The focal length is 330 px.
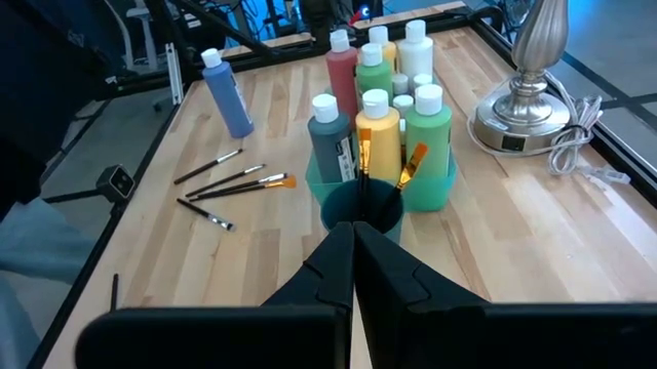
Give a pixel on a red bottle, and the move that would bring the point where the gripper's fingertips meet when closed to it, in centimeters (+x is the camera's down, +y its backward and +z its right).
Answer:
[341, 68], offset (-19.3, -39.8, 1.2)

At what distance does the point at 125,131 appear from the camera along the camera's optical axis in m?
2.597

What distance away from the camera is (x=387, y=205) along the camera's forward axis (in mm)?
336

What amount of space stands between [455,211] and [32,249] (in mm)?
977

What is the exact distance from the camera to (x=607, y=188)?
1.348ft

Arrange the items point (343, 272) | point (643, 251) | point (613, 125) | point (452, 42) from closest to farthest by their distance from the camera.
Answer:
point (343, 272), point (643, 251), point (452, 42), point (613, 125)

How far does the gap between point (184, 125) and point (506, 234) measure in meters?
0.649

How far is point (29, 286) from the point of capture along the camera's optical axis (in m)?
1.512

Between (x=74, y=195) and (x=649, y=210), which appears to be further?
(x=74, y=195)

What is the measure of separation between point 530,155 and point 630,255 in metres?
0.171

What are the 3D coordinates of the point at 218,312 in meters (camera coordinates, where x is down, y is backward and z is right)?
(0.013, -0.033, -0.011)

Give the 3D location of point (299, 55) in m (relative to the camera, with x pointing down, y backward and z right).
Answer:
(-0.326, -0.854, -0.071)

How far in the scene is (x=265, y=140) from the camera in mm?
625

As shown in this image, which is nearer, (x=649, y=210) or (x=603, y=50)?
(x=649, y=210)

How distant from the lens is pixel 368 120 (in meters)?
0.364

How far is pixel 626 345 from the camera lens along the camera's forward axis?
0.034 meters

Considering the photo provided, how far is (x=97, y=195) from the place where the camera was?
2067 mm

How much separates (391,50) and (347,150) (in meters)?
0.201
